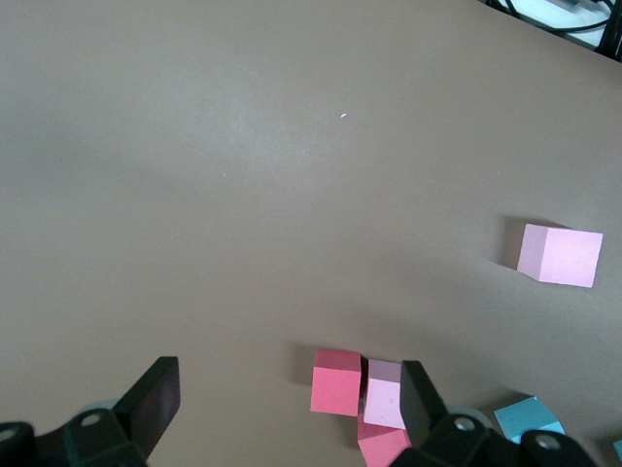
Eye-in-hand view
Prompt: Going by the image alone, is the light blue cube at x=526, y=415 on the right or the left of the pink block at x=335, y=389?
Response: right

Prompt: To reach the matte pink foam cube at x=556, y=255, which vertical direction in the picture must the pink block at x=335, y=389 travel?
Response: up

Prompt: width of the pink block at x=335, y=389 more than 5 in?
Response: no

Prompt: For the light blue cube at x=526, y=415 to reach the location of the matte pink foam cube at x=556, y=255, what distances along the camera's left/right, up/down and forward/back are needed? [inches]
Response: right by 0.2 / up by 8.2 / back by 2.0

